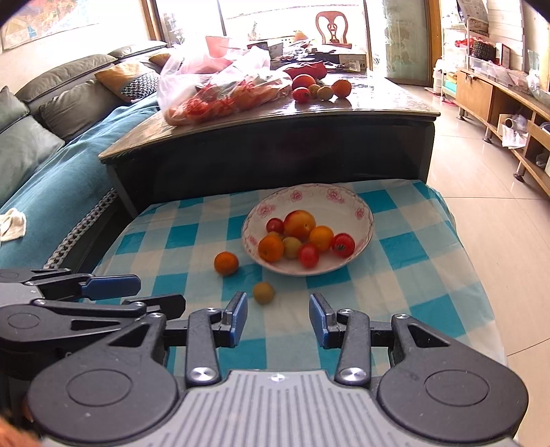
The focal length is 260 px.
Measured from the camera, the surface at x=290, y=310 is 29.4 centimeters away.
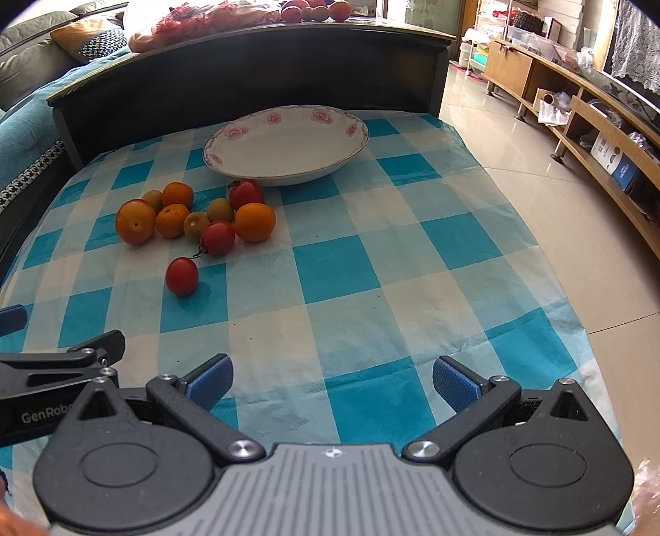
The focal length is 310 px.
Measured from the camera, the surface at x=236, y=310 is 21.2 centimeters away.
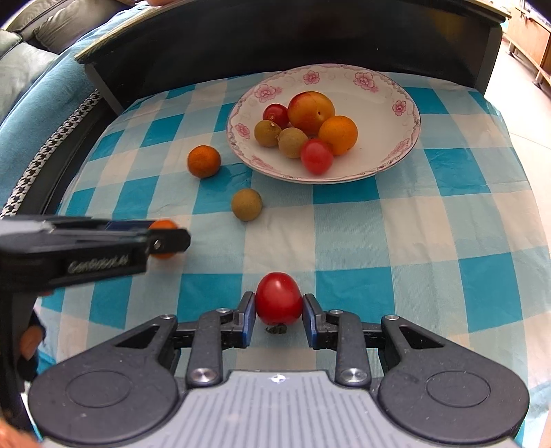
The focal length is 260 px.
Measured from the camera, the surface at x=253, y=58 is 28.8 centimeters away.
